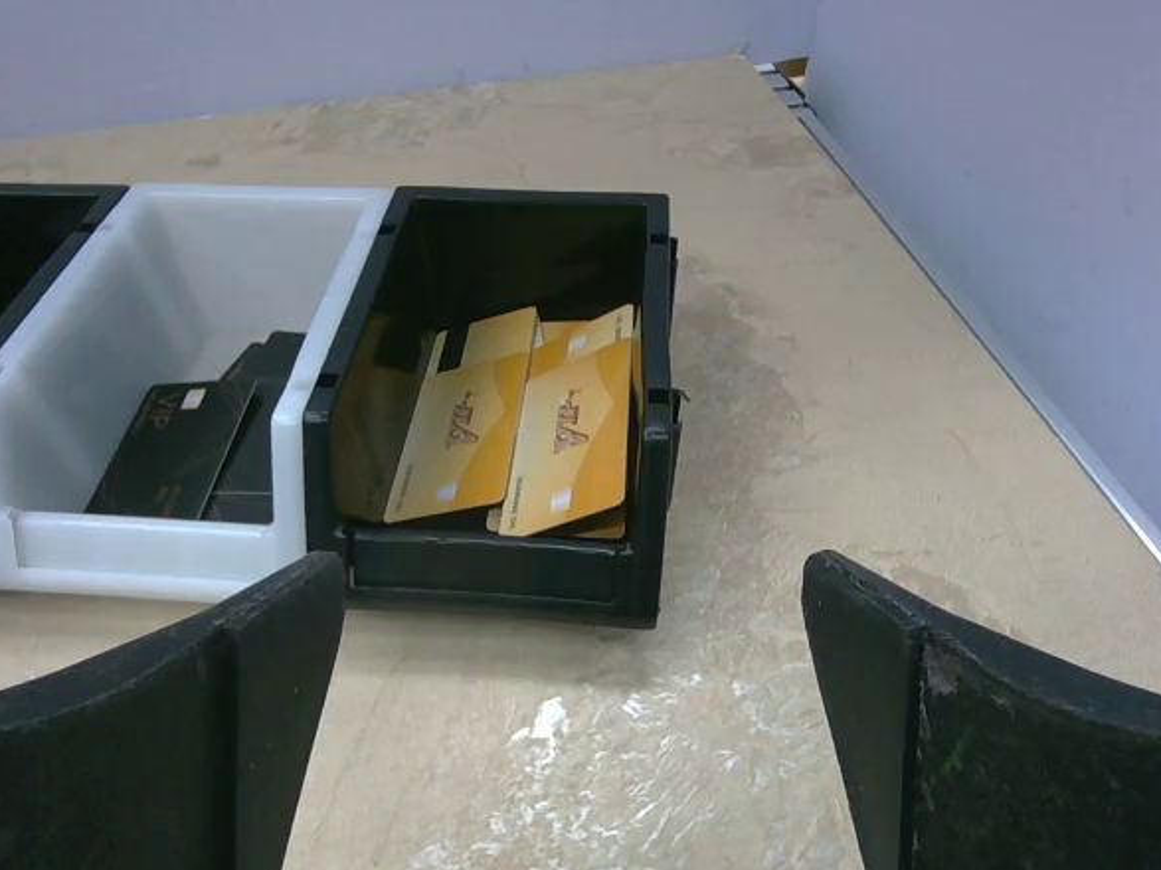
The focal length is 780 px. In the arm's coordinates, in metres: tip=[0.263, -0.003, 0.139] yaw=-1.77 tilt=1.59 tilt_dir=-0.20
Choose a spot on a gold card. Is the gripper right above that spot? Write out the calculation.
Gold card: at (574, 420)
Going straight down, the gripper lands at: (586, 797)
Offset right in the image ~ -0.002 m
Offset up in the image ~ 0.127 m
Image right, in the arm's axes = (cos(yaw), sin(yaw)) = (cos(-1.77), sin(-1.77)) = (-0.198, -0.980)
Image up, in the arm's axes = (-sin(yaw), cos(yaw)) = (0.980, -0.198)
Move = offset right * image right + offset up * image up = -0.002 * (-0.198, -0.980) + 0.127 * (0.980, -0.198) = (0.125, -0.023) m
New position = tip + move = (0.263, -0.003) + (0.125, -0.023) = (0.388, -0.026) m
Distance to move = sqrt(0.125**2 + (-0.023)**2) = 0.127 m
Lined up (within 0.02 m)? 0.127 >= 0.02, so no
